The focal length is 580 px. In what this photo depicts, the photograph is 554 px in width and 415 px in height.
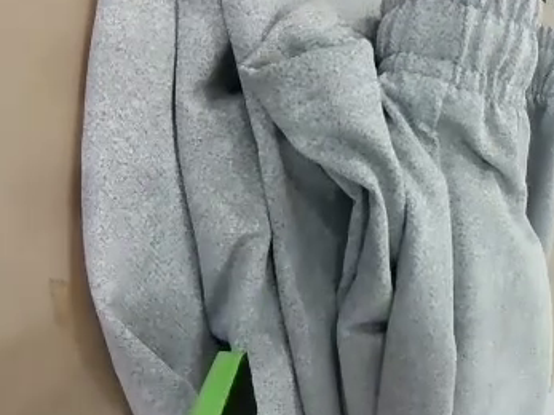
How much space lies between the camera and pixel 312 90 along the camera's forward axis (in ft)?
0.52

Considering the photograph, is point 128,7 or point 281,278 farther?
point 281,278

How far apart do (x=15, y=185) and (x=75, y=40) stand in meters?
0.04

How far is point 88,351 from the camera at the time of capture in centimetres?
14.1

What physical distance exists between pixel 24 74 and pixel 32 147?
17 millimetres

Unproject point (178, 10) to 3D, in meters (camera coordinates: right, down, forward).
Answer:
(-0.030, -0.057, 0.161)

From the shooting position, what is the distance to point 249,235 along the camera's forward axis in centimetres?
16.9

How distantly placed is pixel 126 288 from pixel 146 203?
2.3cm

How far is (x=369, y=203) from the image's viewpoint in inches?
6.37

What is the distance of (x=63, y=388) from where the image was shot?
134mm

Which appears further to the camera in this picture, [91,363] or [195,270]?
[195,270]

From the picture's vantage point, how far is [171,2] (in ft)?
0.51

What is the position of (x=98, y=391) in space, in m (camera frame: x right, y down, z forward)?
(-0.048, 0.049, 0.144)

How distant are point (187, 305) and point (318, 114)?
0.07m

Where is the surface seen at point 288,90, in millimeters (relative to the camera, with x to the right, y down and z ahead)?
(3, -33, 161)

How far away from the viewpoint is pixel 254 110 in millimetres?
169

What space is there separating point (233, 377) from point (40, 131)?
0.234 feet

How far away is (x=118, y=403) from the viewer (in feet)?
0.49

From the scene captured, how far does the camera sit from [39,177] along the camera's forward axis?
12.8 cm

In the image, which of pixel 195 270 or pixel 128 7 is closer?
pixel 128 7

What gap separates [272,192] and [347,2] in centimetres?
10.5
